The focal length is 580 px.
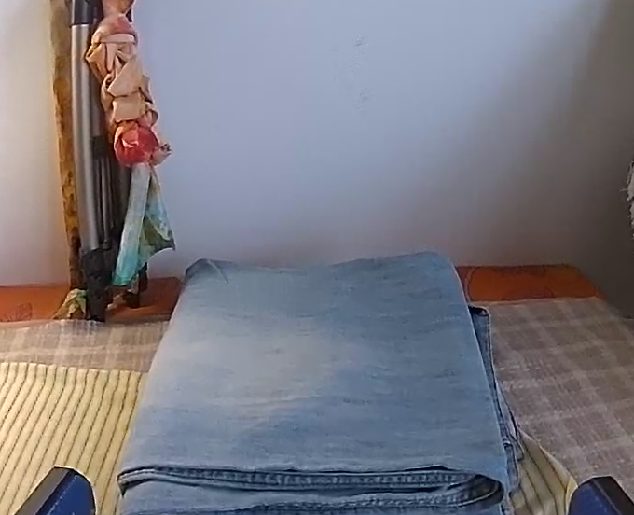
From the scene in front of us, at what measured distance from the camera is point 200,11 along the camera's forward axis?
0.43m

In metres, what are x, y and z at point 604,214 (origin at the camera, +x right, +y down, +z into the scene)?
(0.327, -0.057, 0.597)

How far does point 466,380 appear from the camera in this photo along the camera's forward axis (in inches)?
11.80

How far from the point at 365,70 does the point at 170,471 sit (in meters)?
0.36

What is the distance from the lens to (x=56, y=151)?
47.3cm

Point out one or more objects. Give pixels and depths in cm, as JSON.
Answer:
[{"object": "folded pants", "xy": [315, 397], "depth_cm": 29.5}]

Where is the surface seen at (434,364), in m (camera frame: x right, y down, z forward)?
(0.066, 0.059, 0.313)

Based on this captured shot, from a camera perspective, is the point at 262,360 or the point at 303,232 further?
the point at 303,232

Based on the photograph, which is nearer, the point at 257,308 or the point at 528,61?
the point at 257,308

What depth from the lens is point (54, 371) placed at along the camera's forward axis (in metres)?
0.43

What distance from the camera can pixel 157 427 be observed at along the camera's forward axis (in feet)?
0.91

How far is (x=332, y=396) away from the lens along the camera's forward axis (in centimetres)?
29.5

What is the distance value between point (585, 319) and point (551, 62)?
0.844 ft

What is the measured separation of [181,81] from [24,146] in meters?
0.15

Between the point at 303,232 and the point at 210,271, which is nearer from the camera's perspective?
the point at 210,271

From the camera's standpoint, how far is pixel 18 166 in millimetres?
474

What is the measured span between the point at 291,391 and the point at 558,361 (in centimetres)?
28.9

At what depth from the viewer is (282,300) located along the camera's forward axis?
37.0 centimetres
